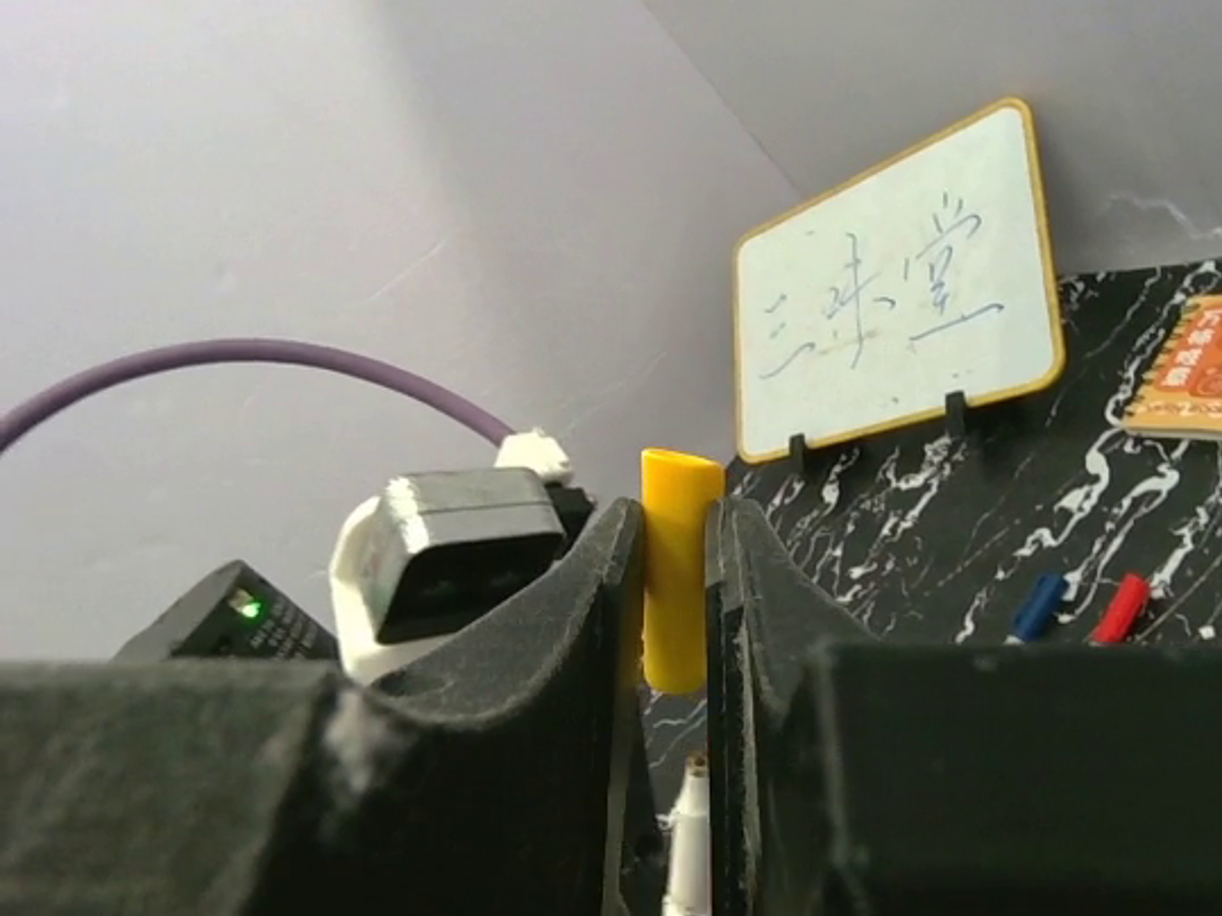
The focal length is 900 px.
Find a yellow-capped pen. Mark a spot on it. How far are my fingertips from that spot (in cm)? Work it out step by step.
Where the fingertips would meet: pixel (678, 514), depth: about 14.9 cm
Yellow-capped pen: pixel (683, 486), depth: about 14.2 cm
Forward = object depth - fingertip depth = 14.2 - 14.9 = -0.7 cm
Right of the fingertips: about 0.1 cm
Down from the fingertips: about -0.5 cm
Distance = sqrt(forward^2 + right^2 + down^2) = sqrt((-0.7)^2 + 0.1^2 + (-0.5)^2) = 0.9 cm
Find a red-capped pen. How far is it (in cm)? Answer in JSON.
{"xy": [1130, 599], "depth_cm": 41.7}
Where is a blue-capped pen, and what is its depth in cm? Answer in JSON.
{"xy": [1050, 588], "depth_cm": 45.7}
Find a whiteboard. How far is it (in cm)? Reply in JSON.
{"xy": [894, 293], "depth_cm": 66.2}
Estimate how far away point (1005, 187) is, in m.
0.603
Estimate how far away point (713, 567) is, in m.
0.121
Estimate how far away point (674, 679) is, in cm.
14.9
